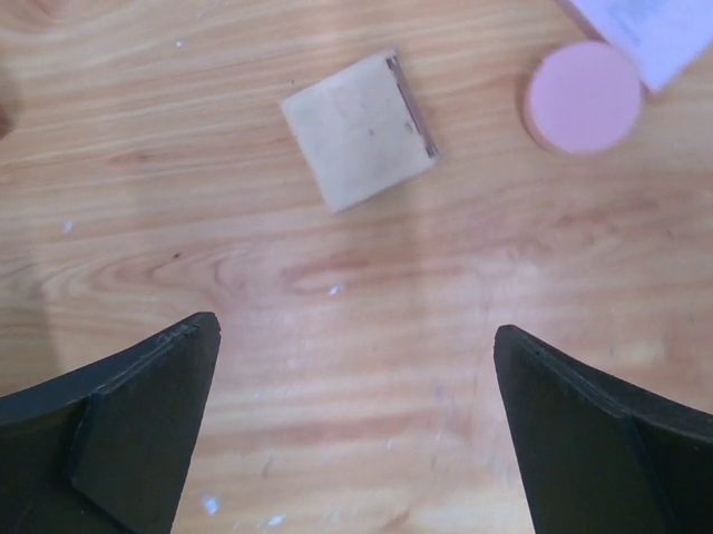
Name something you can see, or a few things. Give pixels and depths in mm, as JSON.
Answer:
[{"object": "pink disc", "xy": [584, 97], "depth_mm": 240}]

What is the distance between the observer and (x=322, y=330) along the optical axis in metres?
0.280

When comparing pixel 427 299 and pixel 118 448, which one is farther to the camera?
pixel 427 299

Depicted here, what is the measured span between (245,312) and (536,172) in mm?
182

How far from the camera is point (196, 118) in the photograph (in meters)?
0.272

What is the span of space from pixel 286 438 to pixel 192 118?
196 mm

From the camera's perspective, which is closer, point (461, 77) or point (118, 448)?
point (118, 448)

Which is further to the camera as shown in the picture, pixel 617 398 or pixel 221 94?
pixel 221 94

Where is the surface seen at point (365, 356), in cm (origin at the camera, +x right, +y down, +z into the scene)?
(0.5, 5.2, 28.0)

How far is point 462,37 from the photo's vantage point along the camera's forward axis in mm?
256

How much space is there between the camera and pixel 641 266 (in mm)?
262

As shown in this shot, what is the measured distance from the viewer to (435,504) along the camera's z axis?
0.940 ft

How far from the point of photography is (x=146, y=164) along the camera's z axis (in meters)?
0.277

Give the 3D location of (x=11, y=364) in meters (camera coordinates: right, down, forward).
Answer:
(-0.216, 0.061, 0.298)

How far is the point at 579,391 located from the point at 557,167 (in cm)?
19.6

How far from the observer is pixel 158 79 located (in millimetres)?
271

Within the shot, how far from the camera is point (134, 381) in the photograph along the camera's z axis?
9.5 centimetres

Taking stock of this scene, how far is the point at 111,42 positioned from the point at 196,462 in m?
0.252
